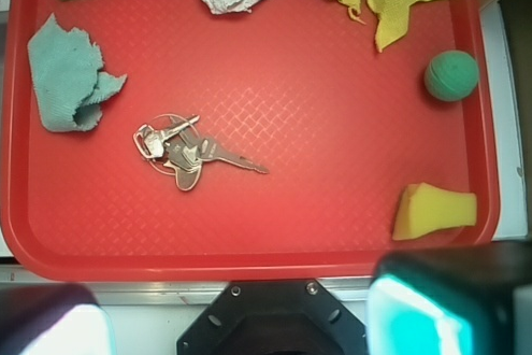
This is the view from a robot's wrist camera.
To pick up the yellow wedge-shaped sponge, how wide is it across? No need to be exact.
Around 4 centimeters
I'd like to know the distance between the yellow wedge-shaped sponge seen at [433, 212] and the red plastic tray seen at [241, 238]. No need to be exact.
Around 16 centimeters
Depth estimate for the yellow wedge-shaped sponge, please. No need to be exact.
Around 28 centimeters
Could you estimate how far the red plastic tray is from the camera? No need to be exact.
Around 30 centimeters
